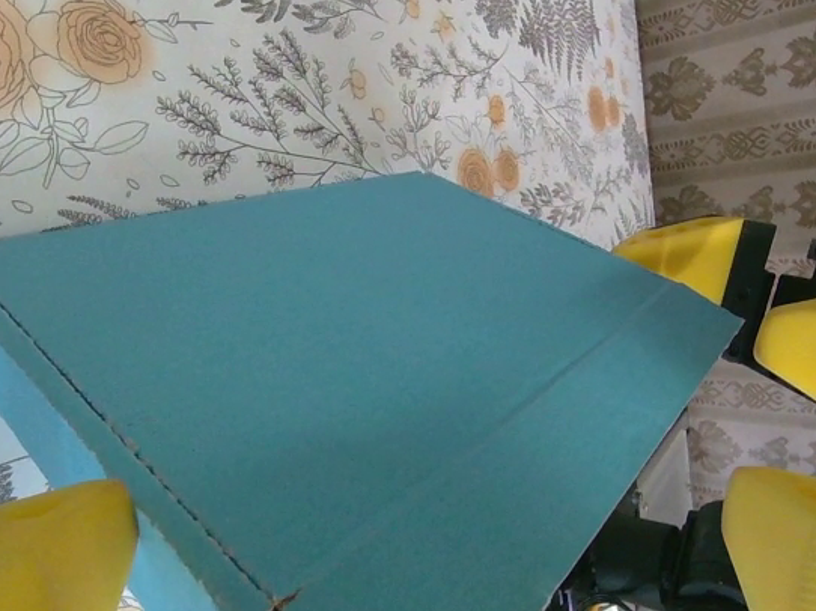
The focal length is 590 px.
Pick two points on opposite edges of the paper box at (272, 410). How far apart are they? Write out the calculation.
Real size ≈ 16.0 cm
Edge pixels: (0, 410), (681, 410)
Size in the image = 681 − 0 = 681 px
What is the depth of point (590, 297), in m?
0.188
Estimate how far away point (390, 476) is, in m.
0.105
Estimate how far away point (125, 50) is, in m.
0.196
